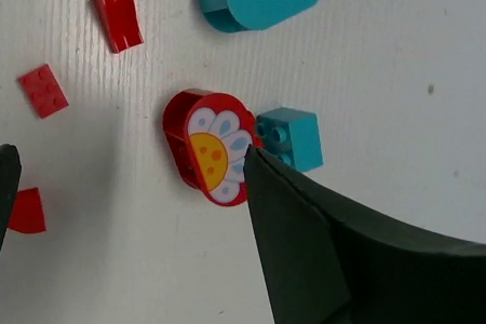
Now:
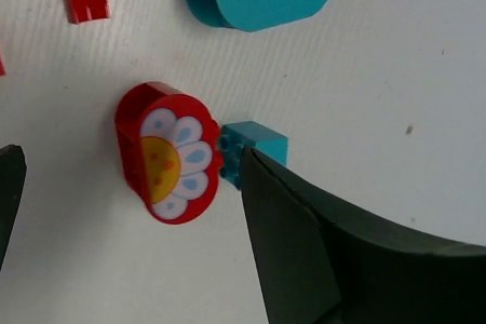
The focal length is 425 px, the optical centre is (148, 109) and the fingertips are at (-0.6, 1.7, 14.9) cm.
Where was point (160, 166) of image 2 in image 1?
[210, 157]
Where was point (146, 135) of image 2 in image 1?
[193, 133]
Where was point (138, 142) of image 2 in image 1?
[188, 140]
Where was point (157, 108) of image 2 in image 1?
[197, 109]
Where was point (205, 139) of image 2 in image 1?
[244, 128]
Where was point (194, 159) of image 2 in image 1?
[238, 146]
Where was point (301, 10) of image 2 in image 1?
[303, 3]
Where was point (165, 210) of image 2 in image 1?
[222, 194]
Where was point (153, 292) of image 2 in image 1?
[226, 275]
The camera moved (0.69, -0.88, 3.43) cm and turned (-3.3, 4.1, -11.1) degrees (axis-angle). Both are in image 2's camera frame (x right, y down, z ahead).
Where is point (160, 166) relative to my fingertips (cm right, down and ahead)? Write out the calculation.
Same point in image 1: (210, 157)
Lens distortion: small
Corrected for the turn = (210, 157) rotated by (3.3, -4.1, 11.1) degrees = (171, 140)
Disparity in y = 140 - 166 = -26 px
Pixels from centre = 140 - 109 = 31 px
Depth = (focal length * move down - pixels from centre * move ahead) / disparity = (425 * (-0.88) - 31 * 3.43) / (-26) = (-374 - 106.33) / (-26) = -480.33 / (-26) = 18.5 cm
Right of the camera = (x - centre x) * depth / focal length = (160 - 148) * 18.5 / 425 = 0.5 cm
Down from the camera = (y - centre y) * depth / focal length = (166 - 109) * 18.5 / 425 = 2.5 cm
Offset = (right, down, depth) - fingertips = (0.5, 2.5, 18.5) - (-0.6, 1.7, 14.9) = (1.1, 0.8, 3.6) cm
Between the fingers? no
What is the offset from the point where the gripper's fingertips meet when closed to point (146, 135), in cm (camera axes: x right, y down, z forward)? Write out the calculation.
Same point in image 1: (193, 133)
Lens distortion: small
Corrected for the turn = (193, 133) rotated by (3.3, -4.1, 11.1) degrees = (159, 114)
Disparity in y = 114 - 135 = -21 px
Pixels from centre = 114 - 109 = 5 px
Depth = (focal length * move down - pixels from centre * move ahead) / disparity = (425 * (-0.88) - 5 * 3.43) / (-21) = (-374 - 17.15) / (-21) = -391.15 / (-21) = 18.6 cm
Right of the camera = (x - centre x) * depth / focal length = (146 - 148) * 18.6 / 425 = -0.1 cm
Down from the camera = (y - centre y) * depth / focal length = (135 - 109) * 18.6 / 425 = 1.1 cm
Offset = (right, down, depth) - fingertips = (-0.1, 1.1, 18.6) - (-0.6, 1.7, 14.9) = (0.5, -0.6, 3.7) cm
Between the fingers? no
